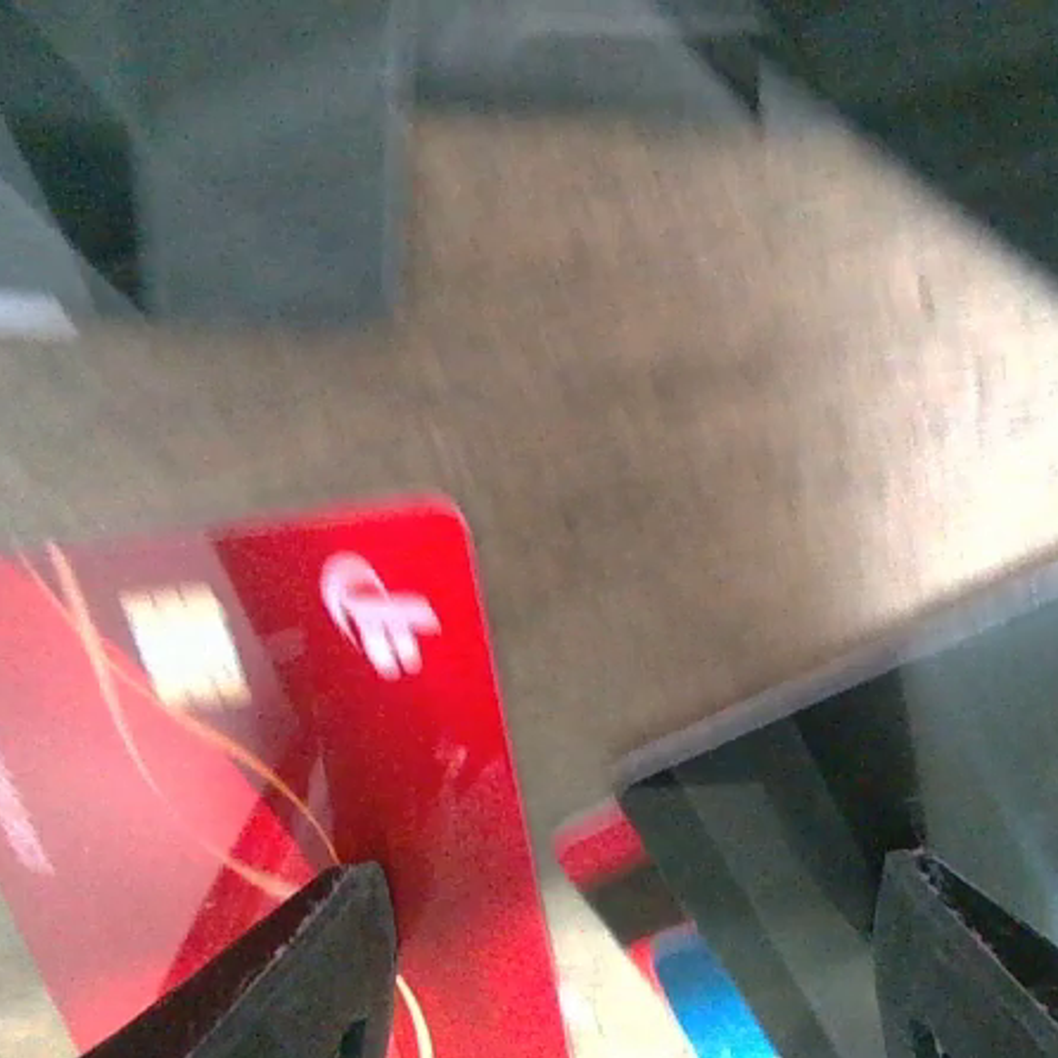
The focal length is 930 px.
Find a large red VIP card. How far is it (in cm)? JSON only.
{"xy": [228, 712], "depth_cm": 8.6}
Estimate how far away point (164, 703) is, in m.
0.086
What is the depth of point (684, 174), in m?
0.070
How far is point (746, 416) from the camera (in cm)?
7.7
